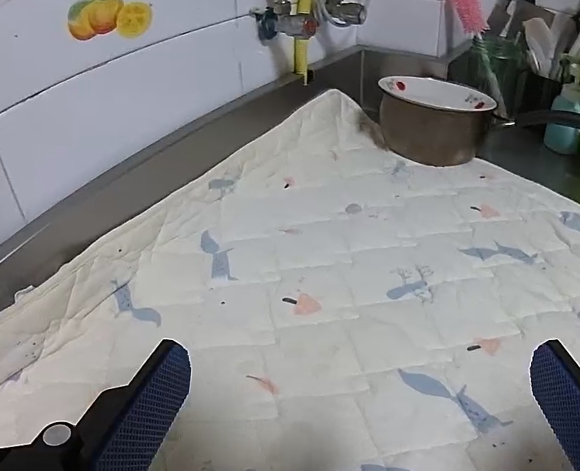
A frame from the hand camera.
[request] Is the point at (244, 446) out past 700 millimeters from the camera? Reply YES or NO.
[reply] NO
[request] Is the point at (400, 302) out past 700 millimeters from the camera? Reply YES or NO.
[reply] NO
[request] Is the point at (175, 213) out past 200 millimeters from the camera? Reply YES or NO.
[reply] YES
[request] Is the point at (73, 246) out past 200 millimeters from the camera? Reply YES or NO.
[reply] YES
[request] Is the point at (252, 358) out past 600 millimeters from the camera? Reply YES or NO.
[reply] NO
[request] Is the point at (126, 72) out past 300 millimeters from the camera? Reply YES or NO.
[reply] YES
